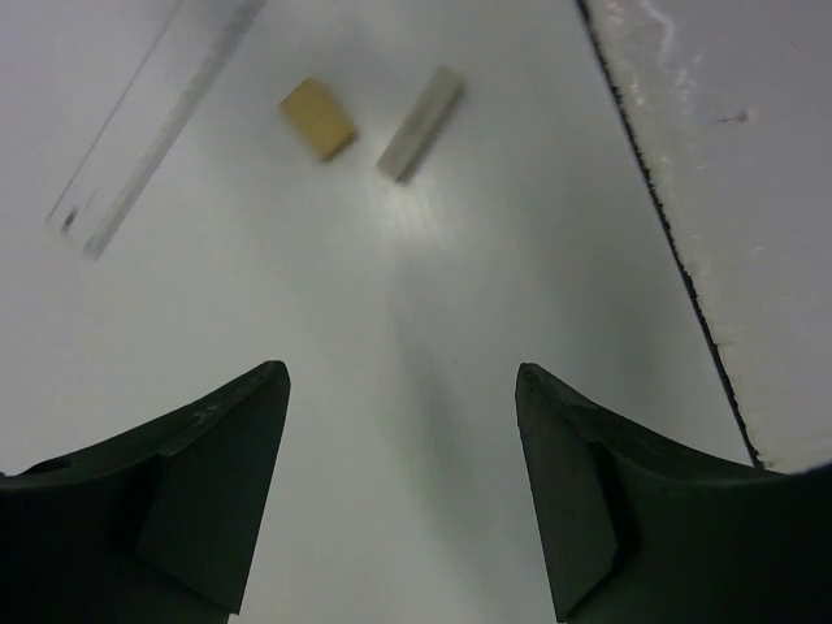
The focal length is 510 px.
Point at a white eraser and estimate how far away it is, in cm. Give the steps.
Pixel: (446, 85)
Edges: (387, 174), (455, 72)
Apparent size = sqrt((455 - 387)^2 + (174 - 72)^2) = 123 px
True size ≈ 5.7 cm
Depth = focal length * true size / apparent size = 510 * 5.7 / 123 = 23.6 cm
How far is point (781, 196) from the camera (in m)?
0.22
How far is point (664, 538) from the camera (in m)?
0.06
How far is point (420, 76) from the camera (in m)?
0.23
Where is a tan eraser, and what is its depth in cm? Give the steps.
Pixel: (310, 107)
Edges: (295, 89), (344, 147)
Apparent size = sqrt((344 - 295)^2 + (147 - 89)^2) = 76 px
True size ≈ 3.4 cm
Depth = focal length * true size / apparent size = 510 * 3.4 / 76 = 22.8 cm
